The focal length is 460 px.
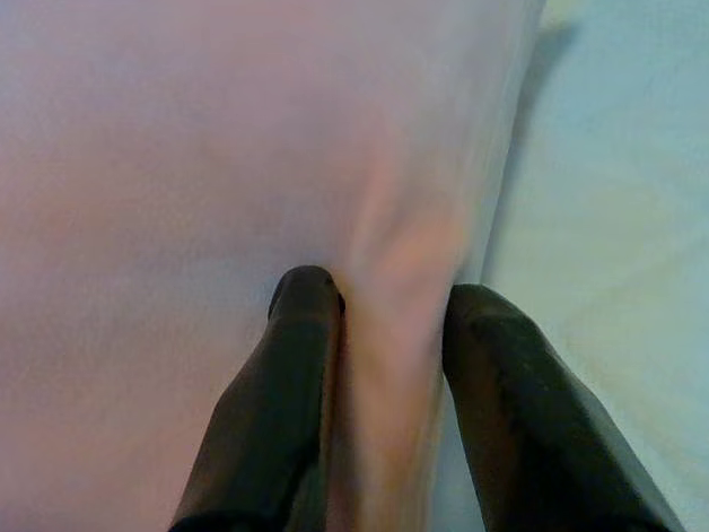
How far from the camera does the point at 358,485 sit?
0.261ft

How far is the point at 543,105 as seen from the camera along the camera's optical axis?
0.226m

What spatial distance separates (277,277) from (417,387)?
0.038 m

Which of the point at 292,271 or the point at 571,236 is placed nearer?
the point at 292,271

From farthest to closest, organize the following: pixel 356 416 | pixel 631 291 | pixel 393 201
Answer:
pixel 631 291, pixel 393 201, pixel 356 416

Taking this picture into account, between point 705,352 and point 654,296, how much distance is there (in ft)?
0.074

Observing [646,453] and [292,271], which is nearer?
[292,271]

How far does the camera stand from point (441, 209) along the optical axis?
112 mm

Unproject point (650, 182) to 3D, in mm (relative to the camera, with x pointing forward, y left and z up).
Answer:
(183, -120, 34)

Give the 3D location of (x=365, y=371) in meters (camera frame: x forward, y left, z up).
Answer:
(0.087, -0.002, -0.020)

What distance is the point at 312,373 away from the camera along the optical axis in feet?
0.208

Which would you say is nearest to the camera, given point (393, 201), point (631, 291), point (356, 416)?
point (356, 416)

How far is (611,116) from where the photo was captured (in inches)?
8.33

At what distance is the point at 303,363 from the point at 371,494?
31mm

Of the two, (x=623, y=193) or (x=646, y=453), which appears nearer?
(x=646, y=453)

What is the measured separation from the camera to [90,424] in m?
0.085

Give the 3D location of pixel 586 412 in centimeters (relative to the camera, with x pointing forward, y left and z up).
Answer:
(6.1, -3.1, -2.0)

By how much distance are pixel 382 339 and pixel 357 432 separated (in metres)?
0.018

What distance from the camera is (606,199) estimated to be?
18.2 centimetres

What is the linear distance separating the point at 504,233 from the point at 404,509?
0.372ft

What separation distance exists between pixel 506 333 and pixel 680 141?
18.0cm

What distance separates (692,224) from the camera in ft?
0.549

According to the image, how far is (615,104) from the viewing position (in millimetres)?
217
